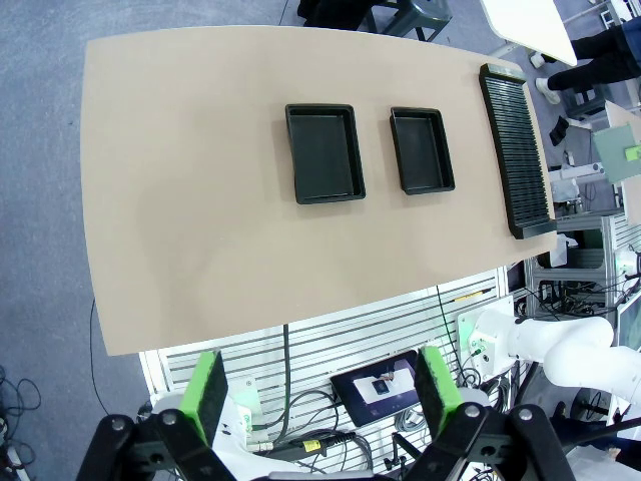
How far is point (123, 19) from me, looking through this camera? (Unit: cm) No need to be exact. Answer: Around 126 cm.
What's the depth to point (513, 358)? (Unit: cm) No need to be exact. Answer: About 91 cm.
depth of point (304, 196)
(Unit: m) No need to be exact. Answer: Roughly 0.67 m from the viewpoint.
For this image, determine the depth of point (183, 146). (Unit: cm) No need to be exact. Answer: It's roughly 59 cm from the lens.
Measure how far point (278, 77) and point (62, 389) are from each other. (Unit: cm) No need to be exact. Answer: Around 148 cm, point to point.
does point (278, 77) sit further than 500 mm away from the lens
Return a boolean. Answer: true
